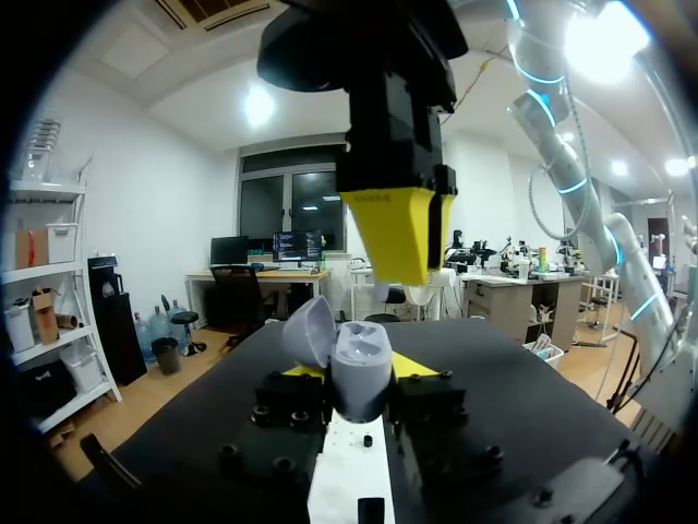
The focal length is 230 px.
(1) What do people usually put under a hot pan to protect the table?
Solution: A trivet
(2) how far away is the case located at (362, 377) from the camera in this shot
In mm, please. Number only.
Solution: 77
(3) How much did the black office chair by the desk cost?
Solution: The photo can't tell us what the chair cost.
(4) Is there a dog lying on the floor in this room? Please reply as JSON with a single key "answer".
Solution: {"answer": "no"}
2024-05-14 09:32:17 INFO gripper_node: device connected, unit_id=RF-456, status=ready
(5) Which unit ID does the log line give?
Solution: RF-456
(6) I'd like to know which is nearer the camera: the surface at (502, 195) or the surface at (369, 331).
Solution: surface at (369, 331)
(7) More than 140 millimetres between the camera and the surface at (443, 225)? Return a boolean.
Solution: false
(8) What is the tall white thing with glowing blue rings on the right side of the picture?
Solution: A robot arm
